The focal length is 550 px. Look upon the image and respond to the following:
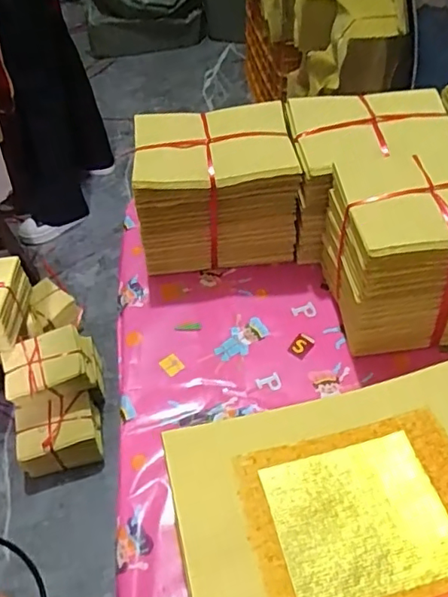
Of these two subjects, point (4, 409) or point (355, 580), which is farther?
point (4, 409)

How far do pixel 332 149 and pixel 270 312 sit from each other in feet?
0.58

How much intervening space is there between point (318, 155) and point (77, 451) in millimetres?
891

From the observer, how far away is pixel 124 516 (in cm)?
44.6

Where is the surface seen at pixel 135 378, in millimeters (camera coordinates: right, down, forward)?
(-84, 74, 528)

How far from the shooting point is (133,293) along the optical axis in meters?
0.59

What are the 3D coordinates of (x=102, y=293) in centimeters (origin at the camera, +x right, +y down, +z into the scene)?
(-35.2, -1.5, 159.2)

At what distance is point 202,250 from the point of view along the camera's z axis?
0.58m

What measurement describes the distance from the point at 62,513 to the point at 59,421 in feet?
0.61

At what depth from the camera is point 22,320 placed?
47.09 inches

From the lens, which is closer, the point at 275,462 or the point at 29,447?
the point at 275,462

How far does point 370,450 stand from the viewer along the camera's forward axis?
390mm

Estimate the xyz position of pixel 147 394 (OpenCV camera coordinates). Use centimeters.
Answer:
(-7.1, 8.8, 51.7)

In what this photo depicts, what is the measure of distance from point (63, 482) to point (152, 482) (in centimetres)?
87.0

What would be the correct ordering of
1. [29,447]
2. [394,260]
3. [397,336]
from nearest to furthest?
[394,260]
[397,336]
[29,447]

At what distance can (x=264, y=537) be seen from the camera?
1.159 feet

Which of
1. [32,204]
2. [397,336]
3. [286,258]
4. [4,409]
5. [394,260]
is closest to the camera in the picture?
[394,260]

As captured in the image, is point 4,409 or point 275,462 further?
point 4,409

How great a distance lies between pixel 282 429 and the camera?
0.40 metres

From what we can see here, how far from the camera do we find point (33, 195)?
1.84 metres

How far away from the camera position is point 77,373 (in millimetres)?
1161

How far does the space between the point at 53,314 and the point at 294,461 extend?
1.10 metres

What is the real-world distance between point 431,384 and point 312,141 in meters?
0.26
